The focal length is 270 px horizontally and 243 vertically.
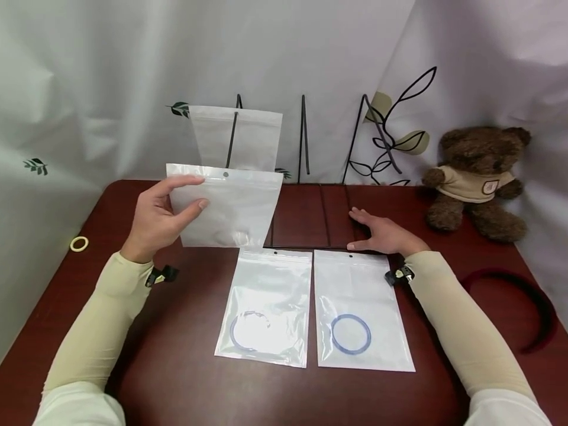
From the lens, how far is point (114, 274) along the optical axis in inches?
14.47

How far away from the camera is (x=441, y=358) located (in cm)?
48.1

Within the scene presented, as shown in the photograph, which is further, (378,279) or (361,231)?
(361,231)

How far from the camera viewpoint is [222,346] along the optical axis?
0.477 m

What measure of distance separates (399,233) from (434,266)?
0.090 meters

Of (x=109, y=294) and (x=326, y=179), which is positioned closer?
(x=109, y=294)

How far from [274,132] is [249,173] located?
0.534 feet

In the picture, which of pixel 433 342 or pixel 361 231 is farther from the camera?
pixel 361 231

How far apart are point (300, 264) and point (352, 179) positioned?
0.297m

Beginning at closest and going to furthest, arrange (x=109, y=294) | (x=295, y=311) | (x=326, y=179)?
(x=109, y=294), (x=295, y=311), (x=326, y=179)

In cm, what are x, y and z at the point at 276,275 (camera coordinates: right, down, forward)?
(-1.6, 14.6, 57.2)

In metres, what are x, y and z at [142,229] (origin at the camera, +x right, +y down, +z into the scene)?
(-0.199, 0.025, 0.373)

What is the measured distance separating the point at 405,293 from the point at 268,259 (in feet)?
0.937

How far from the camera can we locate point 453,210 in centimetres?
61.0

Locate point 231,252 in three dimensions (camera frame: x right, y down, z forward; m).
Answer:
(-0.117, 0.096, 0.593)

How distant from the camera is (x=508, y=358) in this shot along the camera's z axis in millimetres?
403

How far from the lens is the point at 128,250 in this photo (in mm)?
377

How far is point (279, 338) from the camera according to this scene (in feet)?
1.605

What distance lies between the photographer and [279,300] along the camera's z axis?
536 mm

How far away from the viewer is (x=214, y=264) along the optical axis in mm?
578

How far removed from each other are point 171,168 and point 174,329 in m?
0.332

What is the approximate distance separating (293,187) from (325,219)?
0.451 feet

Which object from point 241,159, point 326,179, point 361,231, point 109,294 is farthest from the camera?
point 326,179
